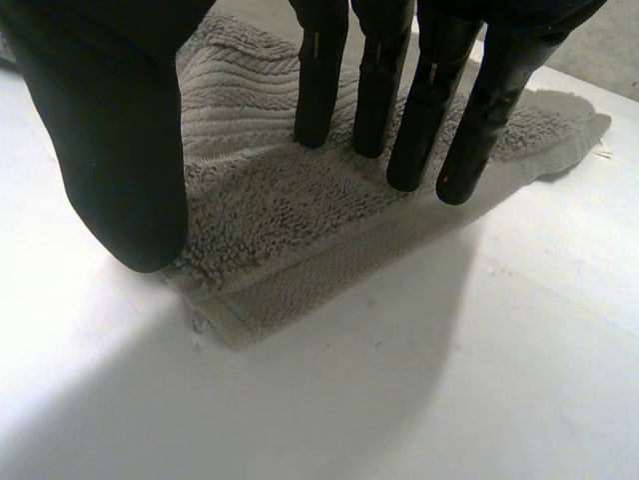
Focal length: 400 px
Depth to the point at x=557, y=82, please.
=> 0.530 metres.
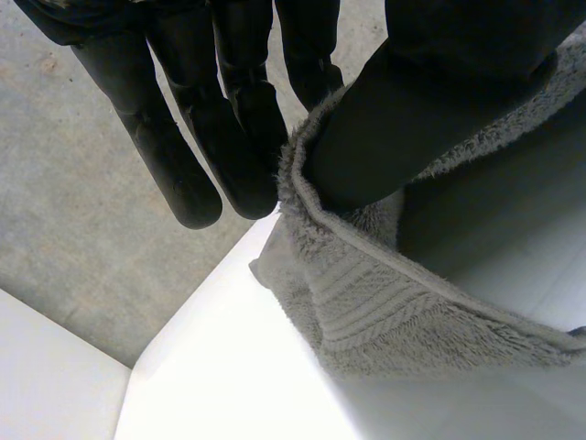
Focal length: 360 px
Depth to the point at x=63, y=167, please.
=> 0.575 metres.
